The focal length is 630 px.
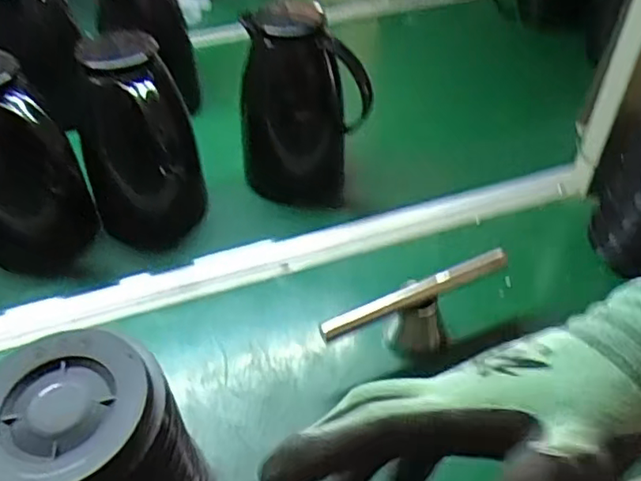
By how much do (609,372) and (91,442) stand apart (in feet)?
0.926

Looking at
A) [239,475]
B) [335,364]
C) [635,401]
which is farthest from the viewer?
[335,364]

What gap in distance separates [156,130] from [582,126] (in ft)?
1.632

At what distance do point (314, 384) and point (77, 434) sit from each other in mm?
272

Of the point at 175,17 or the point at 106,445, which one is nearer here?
the point at 106,445

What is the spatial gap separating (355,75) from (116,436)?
1.542 feet

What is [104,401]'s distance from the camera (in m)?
0.387

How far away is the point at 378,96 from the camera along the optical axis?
1.430m

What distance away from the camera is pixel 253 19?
2.229 ft

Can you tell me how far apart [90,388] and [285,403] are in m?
0.234

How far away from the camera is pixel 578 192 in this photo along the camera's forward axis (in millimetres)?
784

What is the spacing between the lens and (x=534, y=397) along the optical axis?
0.256 meters

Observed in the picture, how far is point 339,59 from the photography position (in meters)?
0.684

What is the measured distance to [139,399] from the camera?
39.1 cm

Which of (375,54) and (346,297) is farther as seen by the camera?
(375,54)

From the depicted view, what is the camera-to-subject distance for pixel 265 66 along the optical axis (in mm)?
728

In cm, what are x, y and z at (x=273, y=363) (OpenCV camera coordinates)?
(-4.6, 12.1, 62.3)

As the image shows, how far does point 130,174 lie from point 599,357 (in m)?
0.575

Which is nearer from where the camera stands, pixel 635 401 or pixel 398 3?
pixel 635 401

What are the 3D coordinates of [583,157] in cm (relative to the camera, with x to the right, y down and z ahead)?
(31.7, -9.9, 76.1)

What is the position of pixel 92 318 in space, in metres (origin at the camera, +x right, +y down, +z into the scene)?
(-0.232, 0.079, 0.647)

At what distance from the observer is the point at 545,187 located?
2.586 ft

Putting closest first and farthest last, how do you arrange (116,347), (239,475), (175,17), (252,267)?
(116,347) → (239,475) → (252,267) → (175,17)
